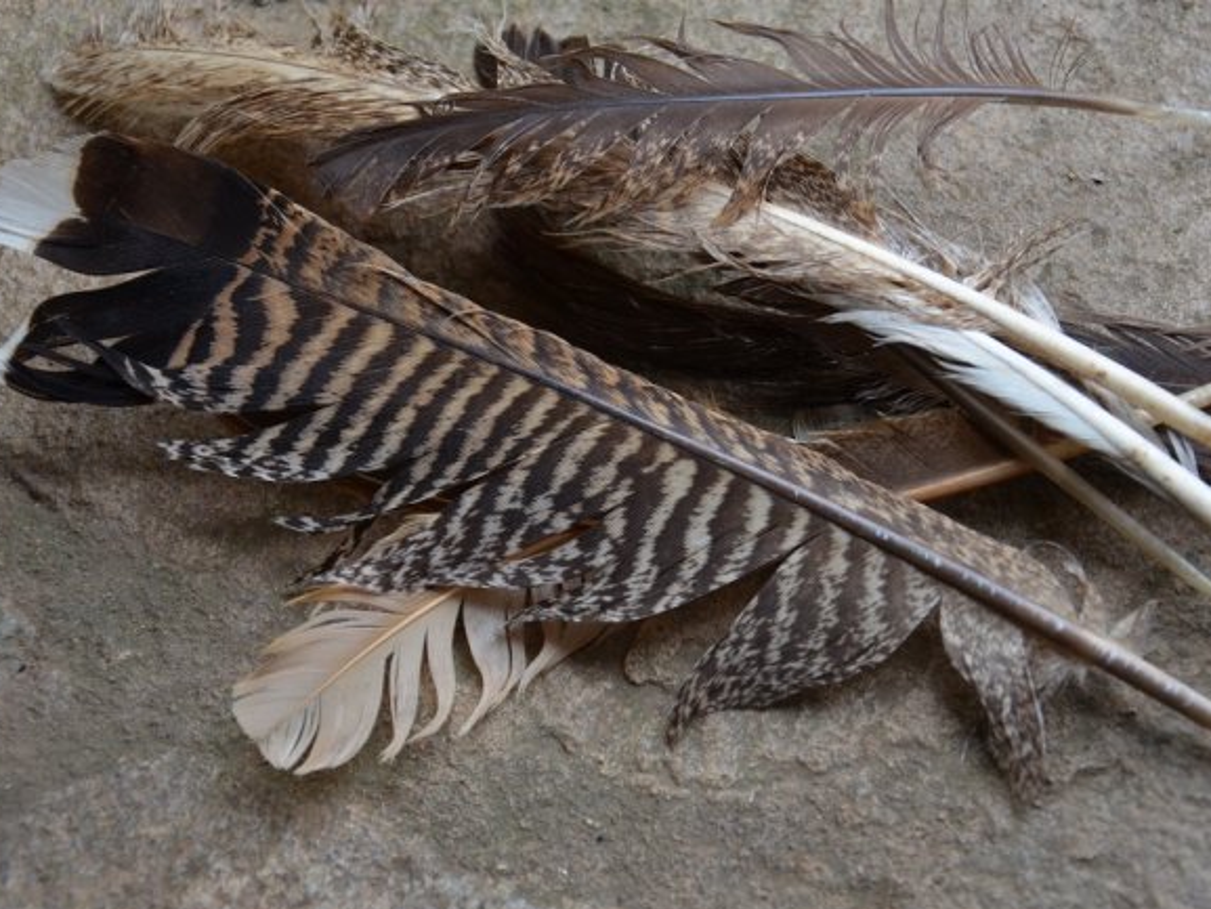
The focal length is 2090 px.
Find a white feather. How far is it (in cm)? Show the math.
Position in the image: (385, 668)
Opposite edges: (238, 714), (599, 626)
Span in pixels = √((599 - 238)² + (714 - 626)²) = 372 px
Real span ≈ 6.7 cm
Depth = focal length × real span / span in pixels = 2090 × 6.7 / 372 = 37.6 cm
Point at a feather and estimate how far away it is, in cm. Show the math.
Position in the image: (246, 89)
Opposite edges: (49, 80), (464, 89)
Span in pixels = √((464 - 49)² + (89 - 80)²) = 415 px
Real span ≈ 8.5 cm
Depth = focal length × real span / span in pixels = 2090 × 8.5 / 415 = 42.8 cm
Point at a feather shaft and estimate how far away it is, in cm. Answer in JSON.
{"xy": [1098, 374], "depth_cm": 38.7}
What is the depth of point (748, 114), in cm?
41.0
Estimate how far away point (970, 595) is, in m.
0.370
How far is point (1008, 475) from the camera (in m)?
0.393
